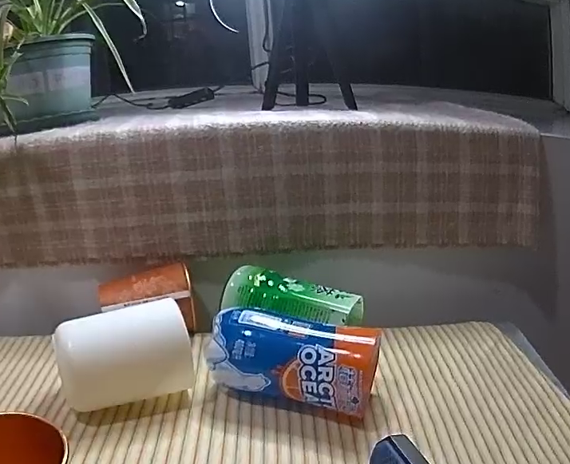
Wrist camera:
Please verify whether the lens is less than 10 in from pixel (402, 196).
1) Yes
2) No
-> 2
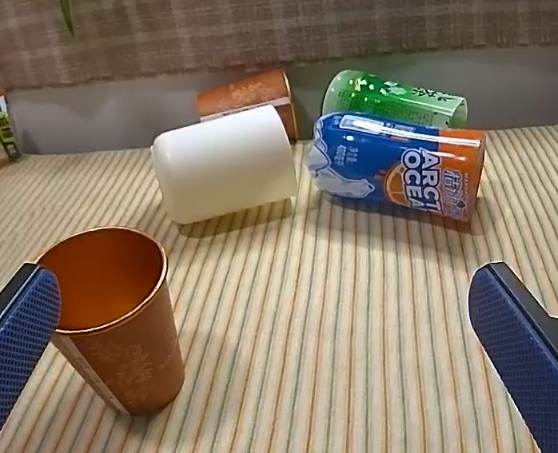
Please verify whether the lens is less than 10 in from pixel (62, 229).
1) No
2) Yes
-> 1
